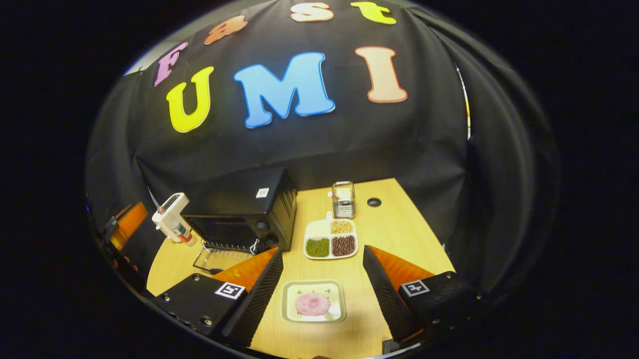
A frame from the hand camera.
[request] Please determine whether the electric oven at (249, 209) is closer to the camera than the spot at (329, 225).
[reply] Yes
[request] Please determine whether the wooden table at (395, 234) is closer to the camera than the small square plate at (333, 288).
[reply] No
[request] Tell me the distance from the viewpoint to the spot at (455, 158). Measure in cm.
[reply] 51 cm
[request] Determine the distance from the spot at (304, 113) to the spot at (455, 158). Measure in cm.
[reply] 67 cm
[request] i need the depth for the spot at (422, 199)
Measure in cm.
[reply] 65 cm
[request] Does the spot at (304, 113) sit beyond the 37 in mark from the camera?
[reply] No
